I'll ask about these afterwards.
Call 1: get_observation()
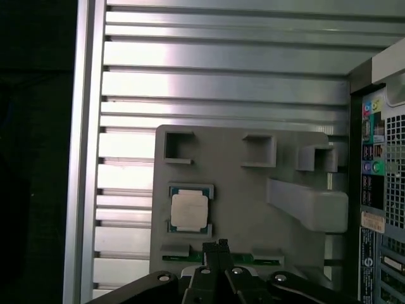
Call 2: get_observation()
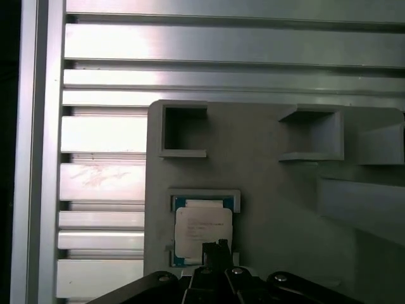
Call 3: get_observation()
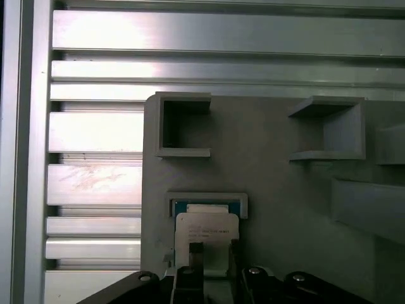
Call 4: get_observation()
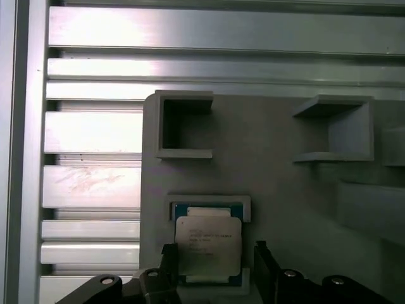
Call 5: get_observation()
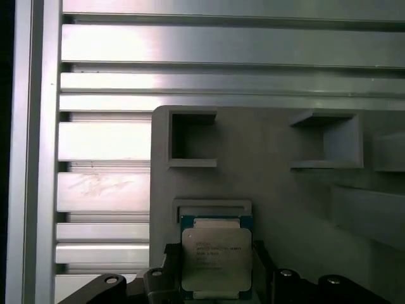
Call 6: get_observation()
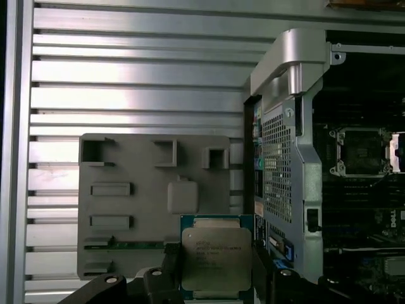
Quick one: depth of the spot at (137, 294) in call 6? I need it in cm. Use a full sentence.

From where the picture was taken, the spot at (137, 294) in call 6 is about 10.1 cm away.

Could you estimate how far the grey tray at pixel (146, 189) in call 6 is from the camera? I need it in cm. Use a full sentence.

The z-distance from the camera to the grey tray at pixel (146, 189) in call 6 is 36.5 cm.

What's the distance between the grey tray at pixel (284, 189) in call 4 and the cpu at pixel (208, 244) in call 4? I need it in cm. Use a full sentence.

The distance from the grey tray at pixel (284, 189) in call 4 to the cpu at pixel (208, 244) in call 4 is 6.7 cm.

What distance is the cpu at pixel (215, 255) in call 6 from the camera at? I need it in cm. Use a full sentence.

The distance between the lens and the cpu at pixel (215, 255) in call 6 is 15.1 cm.

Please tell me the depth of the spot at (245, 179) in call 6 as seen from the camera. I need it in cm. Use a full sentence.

The camera is separated from the spot at (245, 179) in call 6 by 36.9 cm.

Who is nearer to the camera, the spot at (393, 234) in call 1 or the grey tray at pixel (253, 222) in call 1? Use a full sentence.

Looking at the spot at (393, 234) in call 1 and the grey tray at pixel (253, 222) in call 1, the camera sits closer to the spot at (393, 234) in call 1.

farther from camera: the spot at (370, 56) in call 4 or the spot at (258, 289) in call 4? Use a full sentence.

For the spot at (370, 56) in call 4 versus the spot at (258, 289) in call 4, the deeper object is the spot at (370, 56) in call 4.

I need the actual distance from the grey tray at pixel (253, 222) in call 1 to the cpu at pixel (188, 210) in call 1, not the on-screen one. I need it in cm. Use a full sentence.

The grey tray at pixel (253, 222) in call 1 and the cpu at pixel (188, 210) in call 1 are 8.3 cm apart.

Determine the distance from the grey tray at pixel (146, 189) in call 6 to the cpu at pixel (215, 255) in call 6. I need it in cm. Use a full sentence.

Going straight from the grey tray at pixel (146, 189) in call 6 to the cpu at pixel (215, 255) in call 6 covers 23.2 cm.

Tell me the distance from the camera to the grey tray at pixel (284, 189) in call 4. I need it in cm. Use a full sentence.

The distance from the camera to the grey tray at pixel (284, 189) in call 4 is 18.1 cm.

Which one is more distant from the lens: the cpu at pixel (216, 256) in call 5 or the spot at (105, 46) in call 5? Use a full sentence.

Measured from the camera, the farther of the cpu at pixel (216, 256) in call 5 and the spot at (105, 46) in call 5 is the spot at (105, 46) in call 5.

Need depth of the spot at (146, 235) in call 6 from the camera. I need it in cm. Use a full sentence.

In camera coordinates, the spot at (146, 235) in call 6 has a depth of 36.3 cm.

